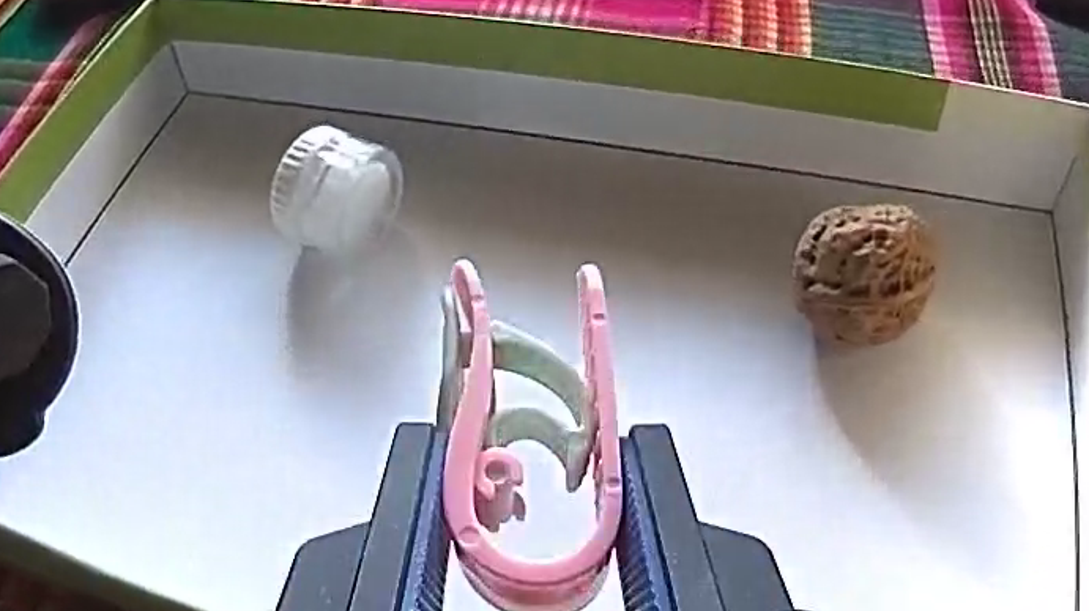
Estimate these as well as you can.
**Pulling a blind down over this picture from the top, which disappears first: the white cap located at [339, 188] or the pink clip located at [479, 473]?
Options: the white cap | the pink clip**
the white cap

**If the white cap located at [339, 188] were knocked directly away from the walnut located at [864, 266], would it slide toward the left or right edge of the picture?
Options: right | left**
left

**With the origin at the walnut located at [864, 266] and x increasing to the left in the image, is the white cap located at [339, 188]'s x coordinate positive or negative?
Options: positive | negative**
positive

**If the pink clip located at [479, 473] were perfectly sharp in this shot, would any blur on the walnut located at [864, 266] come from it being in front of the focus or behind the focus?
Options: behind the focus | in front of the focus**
behind the focus

